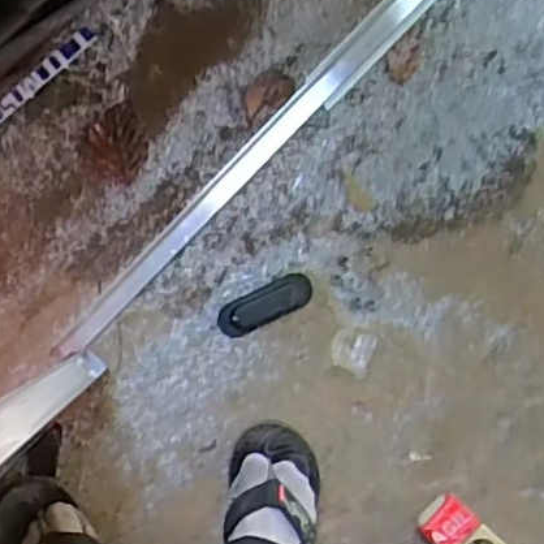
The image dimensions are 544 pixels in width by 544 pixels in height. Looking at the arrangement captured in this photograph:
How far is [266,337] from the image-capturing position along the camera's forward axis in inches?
37.32

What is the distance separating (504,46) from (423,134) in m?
0.124

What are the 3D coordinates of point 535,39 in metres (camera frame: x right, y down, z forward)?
(0.284, -0.249, 0.941)

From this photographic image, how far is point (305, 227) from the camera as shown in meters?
0.936

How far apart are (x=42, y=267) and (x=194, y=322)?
18.4 cm

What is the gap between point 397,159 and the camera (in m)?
0.945

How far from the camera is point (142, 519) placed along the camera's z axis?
3.116ft

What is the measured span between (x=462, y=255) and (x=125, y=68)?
43.8 cm

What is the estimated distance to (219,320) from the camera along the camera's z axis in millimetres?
933

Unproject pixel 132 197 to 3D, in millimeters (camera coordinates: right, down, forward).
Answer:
(-157, -83, 905)

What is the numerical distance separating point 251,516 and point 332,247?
1.071 feet

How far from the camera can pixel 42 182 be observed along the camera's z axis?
2.940 feet

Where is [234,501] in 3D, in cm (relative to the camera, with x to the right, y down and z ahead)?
(-4.3, 26.7, 91.9)

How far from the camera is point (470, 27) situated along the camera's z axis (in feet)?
3.069

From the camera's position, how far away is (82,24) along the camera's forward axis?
888mm

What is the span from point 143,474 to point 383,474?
29.2 centimetres

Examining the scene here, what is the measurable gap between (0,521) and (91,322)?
260 millimetres

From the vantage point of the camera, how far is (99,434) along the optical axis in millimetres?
924
